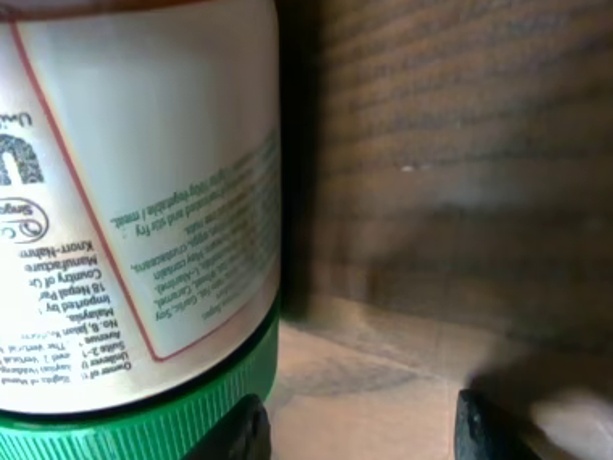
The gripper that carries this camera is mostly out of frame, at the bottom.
left or right of the gripper, the jar @ [60, 163]?
A) right B) left
Answer: B) left
How far do the arm's fingertips sit from the green ribbed lid @ [95, 459]?
A) 0.043 meters B) 0.025 meters
Answer: A) 0.043 meters
Q: Based on the wrist camera image, which vertical direction must the end effector shift to point directly at the jar @ [60, 163]?
A) down B) up
Answer: B) up
